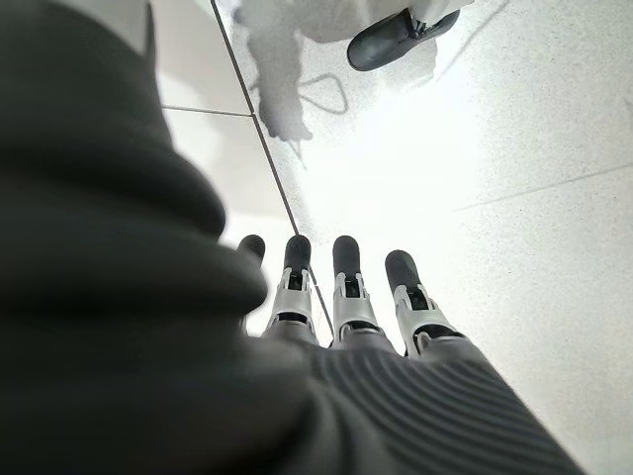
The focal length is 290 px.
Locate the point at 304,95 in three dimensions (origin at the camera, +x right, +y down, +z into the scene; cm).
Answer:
(2.4, -27.0, 55.3)

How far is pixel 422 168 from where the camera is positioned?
558 millimetres

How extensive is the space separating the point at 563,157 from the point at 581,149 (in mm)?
28

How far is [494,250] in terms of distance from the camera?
58.4 centimetres

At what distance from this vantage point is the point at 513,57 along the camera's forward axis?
0.475m

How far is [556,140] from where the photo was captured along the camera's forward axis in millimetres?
501

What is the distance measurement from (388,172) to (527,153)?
9.28 inches

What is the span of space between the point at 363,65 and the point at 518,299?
1.815 feet

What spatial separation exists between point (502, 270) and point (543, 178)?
0.187m

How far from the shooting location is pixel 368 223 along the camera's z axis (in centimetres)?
61.3

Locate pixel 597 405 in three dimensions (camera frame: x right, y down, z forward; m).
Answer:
(0.699, 0.380, 0.647)

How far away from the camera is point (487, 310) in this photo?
62.6 cm

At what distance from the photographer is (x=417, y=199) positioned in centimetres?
57.9

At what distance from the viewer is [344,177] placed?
590mm

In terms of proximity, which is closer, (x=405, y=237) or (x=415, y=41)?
(x=415, y=41)

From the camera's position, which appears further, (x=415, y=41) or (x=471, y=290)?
(x=471, y=290)

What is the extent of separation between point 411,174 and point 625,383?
2.207ft

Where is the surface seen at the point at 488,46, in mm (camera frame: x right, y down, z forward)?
(320, -315, 476)

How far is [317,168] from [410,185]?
7.23 inches

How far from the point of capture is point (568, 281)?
1.886ft
